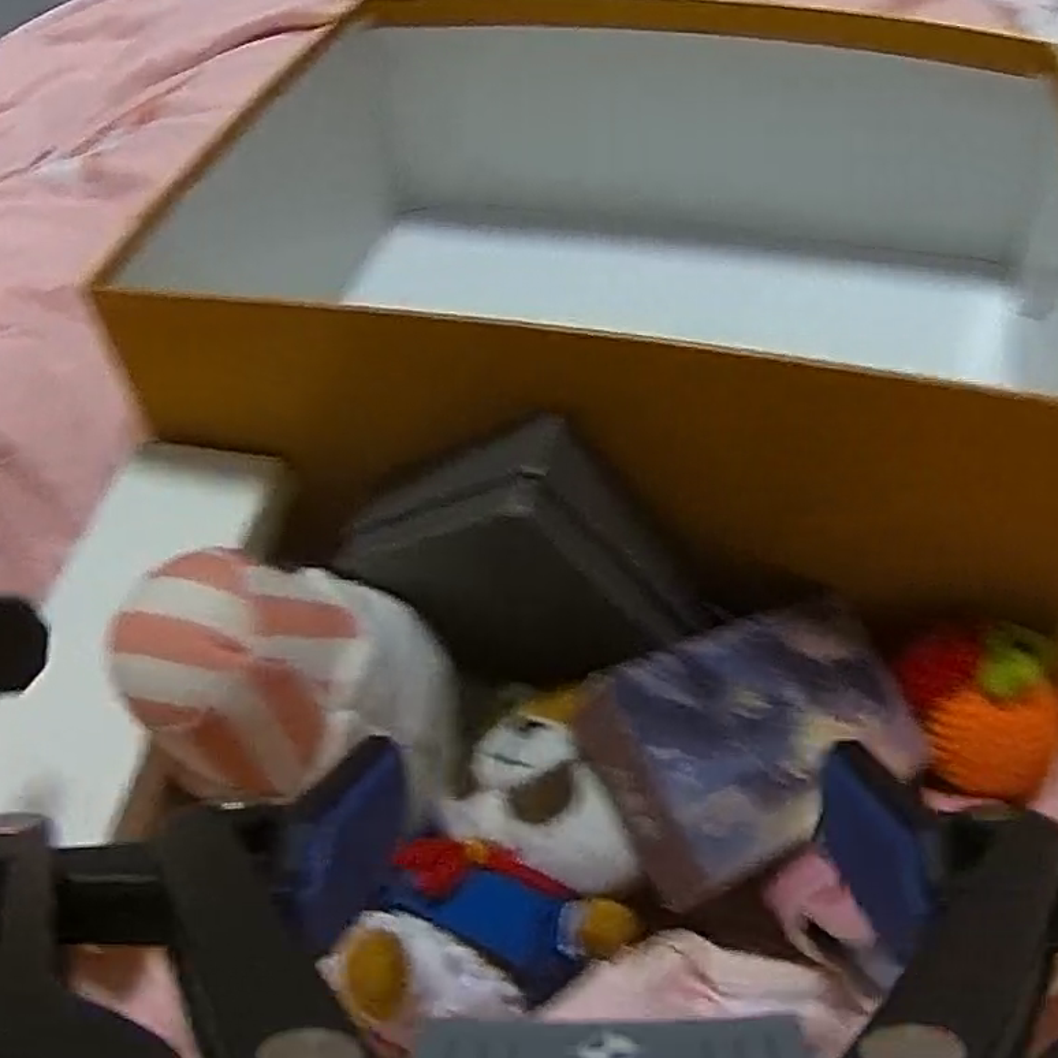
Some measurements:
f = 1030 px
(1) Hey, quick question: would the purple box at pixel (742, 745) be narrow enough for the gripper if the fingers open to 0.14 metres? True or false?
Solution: true
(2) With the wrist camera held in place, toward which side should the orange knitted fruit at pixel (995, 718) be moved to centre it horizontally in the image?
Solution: left
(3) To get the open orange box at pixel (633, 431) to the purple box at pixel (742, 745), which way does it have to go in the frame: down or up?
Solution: down
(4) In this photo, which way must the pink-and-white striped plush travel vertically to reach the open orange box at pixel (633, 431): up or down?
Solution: up
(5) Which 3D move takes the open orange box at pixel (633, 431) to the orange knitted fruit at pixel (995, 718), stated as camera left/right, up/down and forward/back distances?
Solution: right by 0.105 metres, down by 0.082 metres and back by 0.006 metres
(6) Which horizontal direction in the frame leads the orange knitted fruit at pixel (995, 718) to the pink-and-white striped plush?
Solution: left
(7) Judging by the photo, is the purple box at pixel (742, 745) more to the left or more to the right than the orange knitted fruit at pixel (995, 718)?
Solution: left
